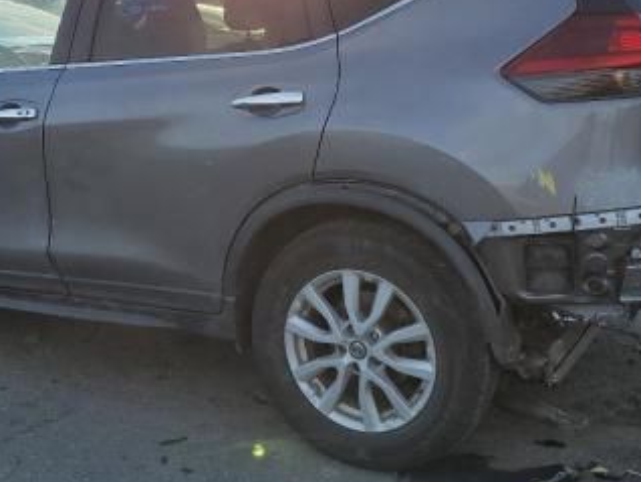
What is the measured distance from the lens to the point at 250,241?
3736mm

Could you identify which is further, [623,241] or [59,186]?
[59,186]

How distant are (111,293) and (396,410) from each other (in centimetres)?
115

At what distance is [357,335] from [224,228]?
57cm

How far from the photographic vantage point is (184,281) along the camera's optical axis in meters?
3.92

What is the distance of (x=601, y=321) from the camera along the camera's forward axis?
3389 millimetres

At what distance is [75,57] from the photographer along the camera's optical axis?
4075 mm

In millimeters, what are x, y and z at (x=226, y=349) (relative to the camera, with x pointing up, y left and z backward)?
(-476, 412, -4934)

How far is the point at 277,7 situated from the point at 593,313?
55.5 inches

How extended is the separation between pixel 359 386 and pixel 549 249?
0.79 meters

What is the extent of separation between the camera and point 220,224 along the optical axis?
378 centimetres

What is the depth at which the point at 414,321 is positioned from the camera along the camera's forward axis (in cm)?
360

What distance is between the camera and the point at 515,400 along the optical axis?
4229 mm

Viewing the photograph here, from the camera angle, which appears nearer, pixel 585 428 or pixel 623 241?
pixel 623 241

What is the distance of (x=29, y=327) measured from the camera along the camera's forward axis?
206 inches

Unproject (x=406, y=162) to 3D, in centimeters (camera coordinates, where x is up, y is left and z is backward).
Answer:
(24, -26, -341)

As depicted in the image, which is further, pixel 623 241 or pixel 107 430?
pixel 107 430

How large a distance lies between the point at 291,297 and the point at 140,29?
1.13 metres

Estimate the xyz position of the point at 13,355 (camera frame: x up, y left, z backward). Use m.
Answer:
(-0.50, 1.34, -4.87)

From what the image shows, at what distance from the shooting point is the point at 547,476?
12.0 feet

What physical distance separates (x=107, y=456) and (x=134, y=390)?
23.8 inches
